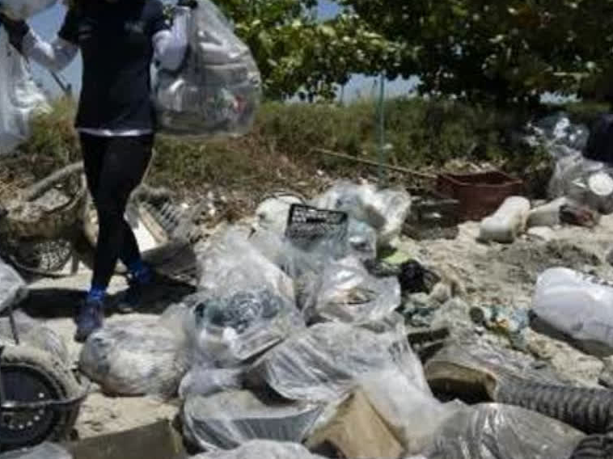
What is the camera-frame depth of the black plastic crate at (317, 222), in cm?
516.4
